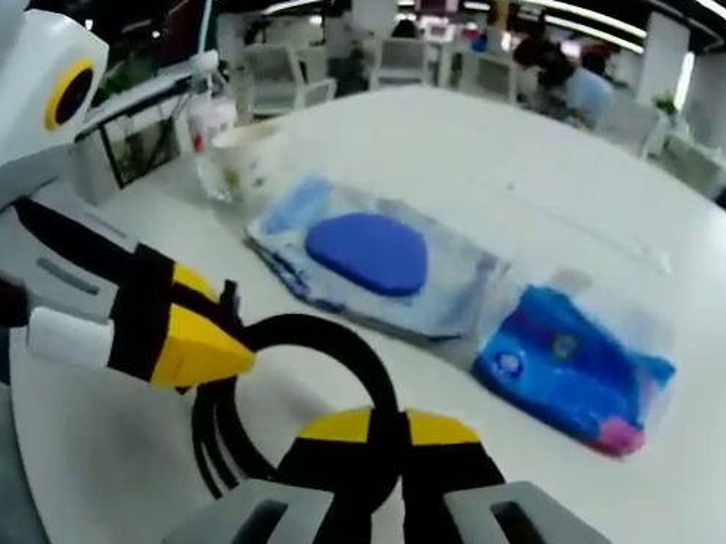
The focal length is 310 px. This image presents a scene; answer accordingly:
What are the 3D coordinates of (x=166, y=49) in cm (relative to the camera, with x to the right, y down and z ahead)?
(-46.4, -50.6, 47.2)

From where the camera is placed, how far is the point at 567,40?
314.5cm

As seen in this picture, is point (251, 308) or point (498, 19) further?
point (498, 19)

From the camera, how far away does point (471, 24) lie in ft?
8.769

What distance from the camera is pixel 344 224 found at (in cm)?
27.4

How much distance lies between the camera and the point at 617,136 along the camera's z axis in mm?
1878

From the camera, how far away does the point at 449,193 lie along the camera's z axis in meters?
0.346

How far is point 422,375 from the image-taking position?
185 mm

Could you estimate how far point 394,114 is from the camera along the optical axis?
599 millimetres

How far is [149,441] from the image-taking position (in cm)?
14.4

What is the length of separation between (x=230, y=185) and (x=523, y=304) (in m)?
0.288

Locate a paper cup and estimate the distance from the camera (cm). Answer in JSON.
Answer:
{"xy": [245, 157], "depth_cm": 27.2}

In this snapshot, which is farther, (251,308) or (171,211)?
(171,211)

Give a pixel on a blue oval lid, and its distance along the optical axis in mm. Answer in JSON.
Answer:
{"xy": [371, 255], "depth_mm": 246}

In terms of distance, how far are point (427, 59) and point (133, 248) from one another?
112.03 inches

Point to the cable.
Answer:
(289, 329)

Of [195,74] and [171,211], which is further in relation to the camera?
[171,211]

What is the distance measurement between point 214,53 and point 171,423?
0.343 metres

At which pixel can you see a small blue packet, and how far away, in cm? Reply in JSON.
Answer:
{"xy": [577, 363], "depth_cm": 16.4}

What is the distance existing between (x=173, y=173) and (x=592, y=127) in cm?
230.4

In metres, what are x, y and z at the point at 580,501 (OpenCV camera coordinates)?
(0.122, 0.134, 0.109)
